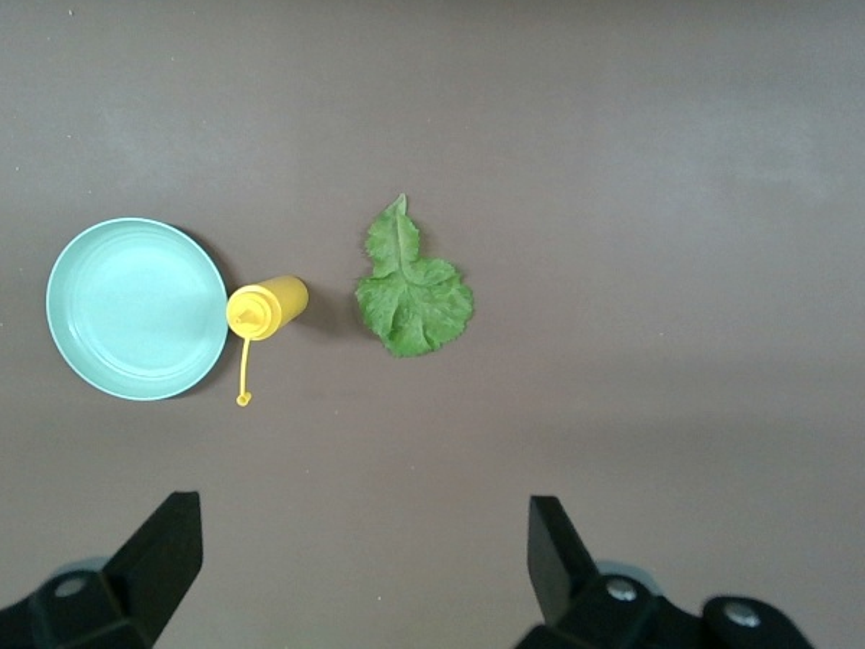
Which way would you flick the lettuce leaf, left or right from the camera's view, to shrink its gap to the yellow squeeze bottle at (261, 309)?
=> Left
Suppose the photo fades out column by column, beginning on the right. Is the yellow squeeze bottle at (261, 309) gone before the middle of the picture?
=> No
